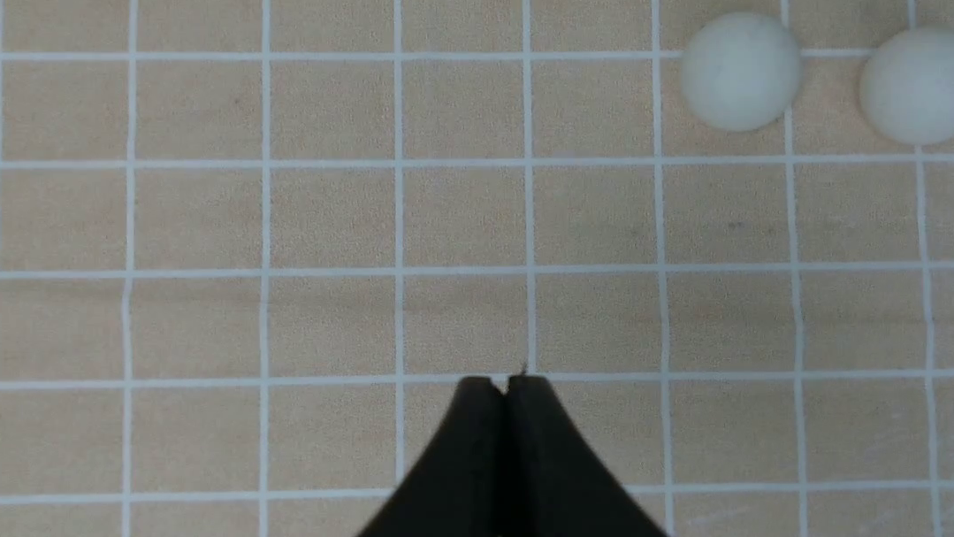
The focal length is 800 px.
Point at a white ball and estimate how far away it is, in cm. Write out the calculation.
Position in the image: (925, 79)
Edge pixels: (925, 27), (925, 144)
Size in pixels = 144 − 27 = 117 px
Physical size ≈ 3.8 cm
Distance from the camera = focal length × physical size / size in pixels = 800 × 3.8 / 117 = 26.0 cm
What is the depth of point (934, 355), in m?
0.289
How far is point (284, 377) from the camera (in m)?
0.284
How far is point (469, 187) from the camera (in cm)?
29.0
